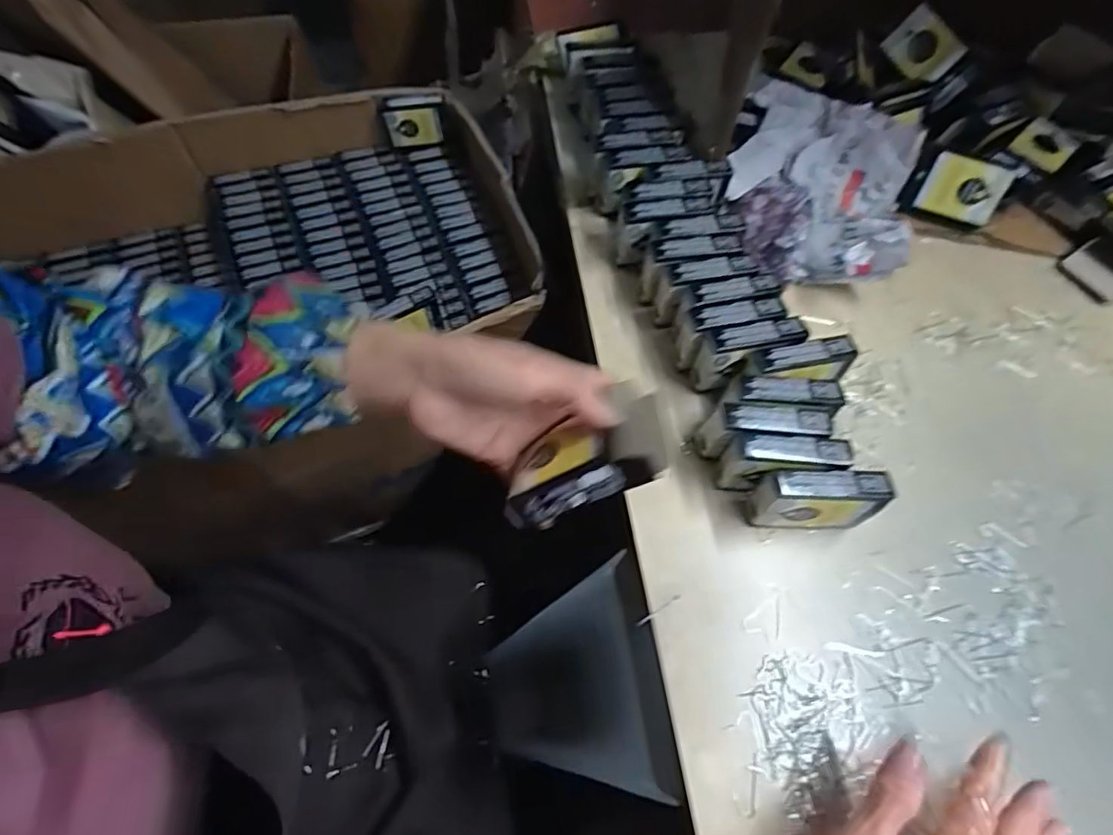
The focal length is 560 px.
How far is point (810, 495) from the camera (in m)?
0.362
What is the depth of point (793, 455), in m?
0.374
